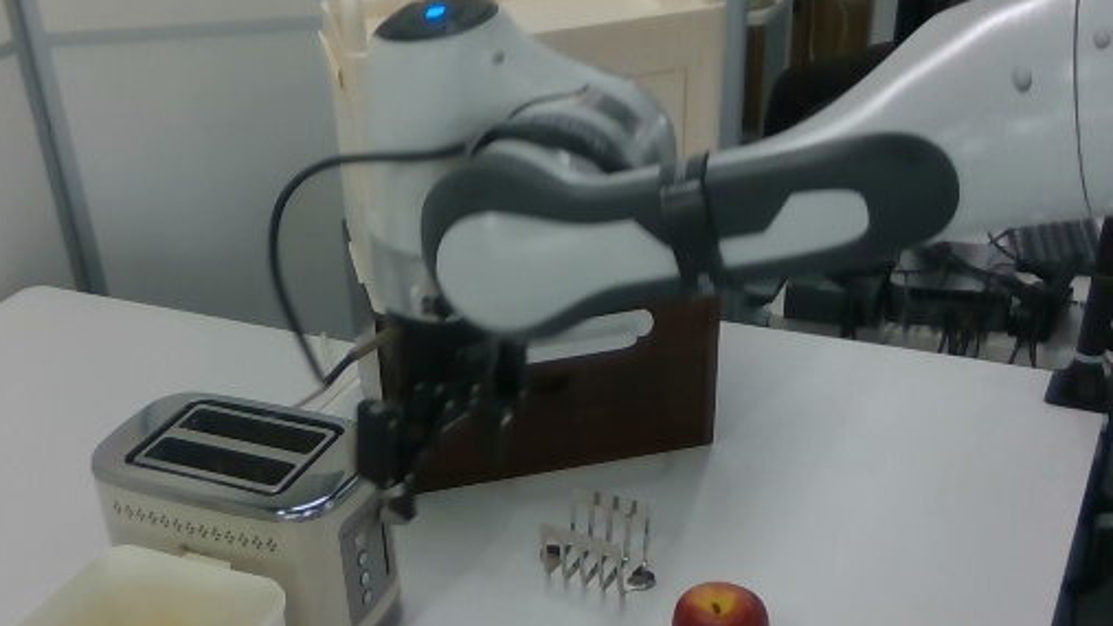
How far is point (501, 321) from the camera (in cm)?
67.9
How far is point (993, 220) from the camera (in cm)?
60.5
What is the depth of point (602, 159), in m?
0.686
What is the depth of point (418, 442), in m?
0.891
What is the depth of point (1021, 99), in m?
0.570
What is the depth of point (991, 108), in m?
0.574
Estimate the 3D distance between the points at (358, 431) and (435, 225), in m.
0.231
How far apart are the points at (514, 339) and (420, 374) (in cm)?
16.1
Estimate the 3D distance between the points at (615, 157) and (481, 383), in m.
0.239
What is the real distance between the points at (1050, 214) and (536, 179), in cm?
23.3
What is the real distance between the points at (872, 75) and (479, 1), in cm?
22.9
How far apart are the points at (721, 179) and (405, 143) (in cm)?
20.5
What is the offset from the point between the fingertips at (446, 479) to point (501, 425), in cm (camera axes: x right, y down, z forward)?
3.9, -3.9, -0.4
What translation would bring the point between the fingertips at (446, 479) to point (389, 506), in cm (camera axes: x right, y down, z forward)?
-4.0, 1.8, -3.4
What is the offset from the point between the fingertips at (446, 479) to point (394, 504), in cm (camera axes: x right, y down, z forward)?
-3.7, 1.6, -4.4
